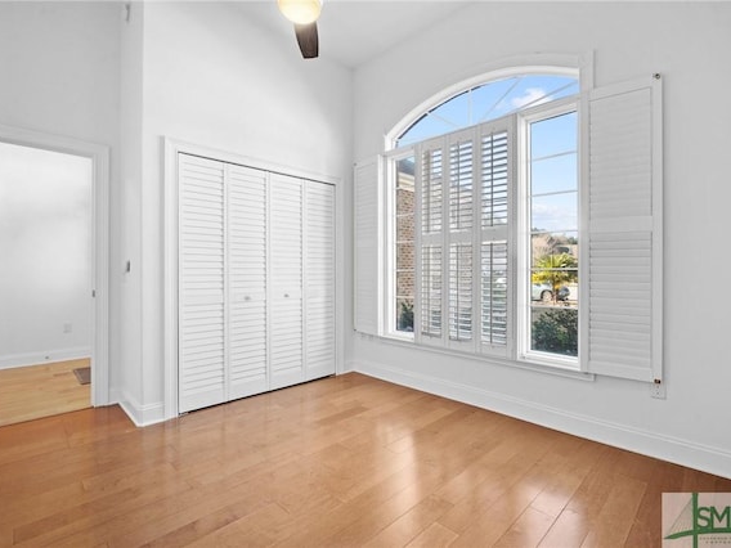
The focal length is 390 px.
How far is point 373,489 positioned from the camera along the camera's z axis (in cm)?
203

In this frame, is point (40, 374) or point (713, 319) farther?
point (40, 374)

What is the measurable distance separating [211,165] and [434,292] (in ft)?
7.18

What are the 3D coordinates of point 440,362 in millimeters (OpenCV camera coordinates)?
(687, 798, 3508)

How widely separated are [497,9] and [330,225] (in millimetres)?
2403

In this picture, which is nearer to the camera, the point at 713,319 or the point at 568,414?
the point at 713,319

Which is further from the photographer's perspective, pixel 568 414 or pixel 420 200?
pixel 420 200

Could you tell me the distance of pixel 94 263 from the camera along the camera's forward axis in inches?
133

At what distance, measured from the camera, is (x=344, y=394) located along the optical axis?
11.8 ft

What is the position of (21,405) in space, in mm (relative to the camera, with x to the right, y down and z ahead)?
(-2867, 1101, 3391)

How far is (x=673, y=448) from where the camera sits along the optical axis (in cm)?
224

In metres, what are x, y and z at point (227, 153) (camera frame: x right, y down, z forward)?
(-1.17, -1.02, 3.36)

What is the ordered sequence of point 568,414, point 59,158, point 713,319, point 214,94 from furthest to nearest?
point 59,158 → point 214,94 → point 568,414 → point 713,319

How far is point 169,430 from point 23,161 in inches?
163

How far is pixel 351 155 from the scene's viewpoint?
435cm

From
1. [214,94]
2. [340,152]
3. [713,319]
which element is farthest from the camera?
[340,152]

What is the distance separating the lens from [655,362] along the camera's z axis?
89.5 inches

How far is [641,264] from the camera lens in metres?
2.31

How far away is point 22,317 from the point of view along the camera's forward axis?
4.81 m

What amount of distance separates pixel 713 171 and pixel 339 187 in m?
3.09

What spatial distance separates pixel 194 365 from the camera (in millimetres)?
3213

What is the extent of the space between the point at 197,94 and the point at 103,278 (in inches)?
67.6

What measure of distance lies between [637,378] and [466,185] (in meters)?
1.85
